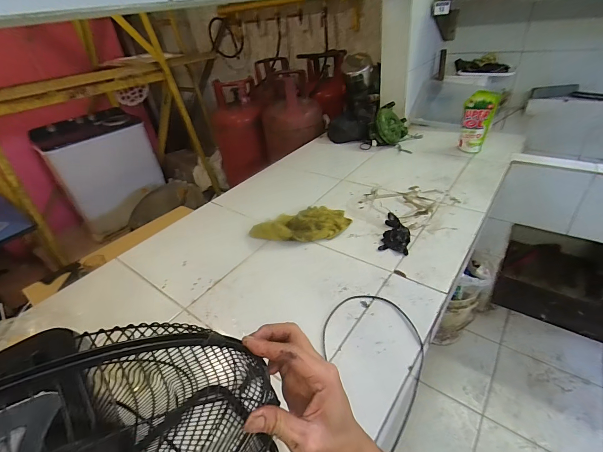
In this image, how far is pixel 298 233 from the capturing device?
1.019 metres

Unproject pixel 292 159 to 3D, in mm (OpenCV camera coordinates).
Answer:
(-47, -337, 1548)

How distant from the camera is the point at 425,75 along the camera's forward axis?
1835 millimetres

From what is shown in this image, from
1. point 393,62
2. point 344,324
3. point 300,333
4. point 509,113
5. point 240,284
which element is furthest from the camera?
point 509,113

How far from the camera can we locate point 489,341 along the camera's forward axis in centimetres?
169.9

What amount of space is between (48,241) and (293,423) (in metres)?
2.289

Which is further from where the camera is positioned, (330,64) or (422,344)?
(330,64)

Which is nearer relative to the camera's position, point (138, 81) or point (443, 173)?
point (443, 173)

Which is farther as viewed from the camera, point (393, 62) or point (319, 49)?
point (319, 49)

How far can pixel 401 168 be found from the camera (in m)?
1.407

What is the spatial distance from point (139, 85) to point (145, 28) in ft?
1.190

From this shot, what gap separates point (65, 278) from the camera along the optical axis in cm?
138.3

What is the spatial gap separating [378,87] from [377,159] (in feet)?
1.995

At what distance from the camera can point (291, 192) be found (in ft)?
4.320

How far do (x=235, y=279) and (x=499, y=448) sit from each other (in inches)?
51.77

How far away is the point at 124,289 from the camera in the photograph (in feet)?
2.895

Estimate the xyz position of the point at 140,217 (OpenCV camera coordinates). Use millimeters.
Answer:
(-1198, -65, 2285)

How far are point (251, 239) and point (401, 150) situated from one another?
3.200ft

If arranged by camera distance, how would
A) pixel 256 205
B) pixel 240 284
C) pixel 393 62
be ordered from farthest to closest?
pixel 393 62, pixel 256 205, pixel 240 284

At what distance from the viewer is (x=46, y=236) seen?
1.901 metres

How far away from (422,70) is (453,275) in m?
1.439

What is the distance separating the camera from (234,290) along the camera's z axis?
2.844 feet

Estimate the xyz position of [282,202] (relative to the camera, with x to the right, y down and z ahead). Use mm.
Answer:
(-78, -98, 1273)
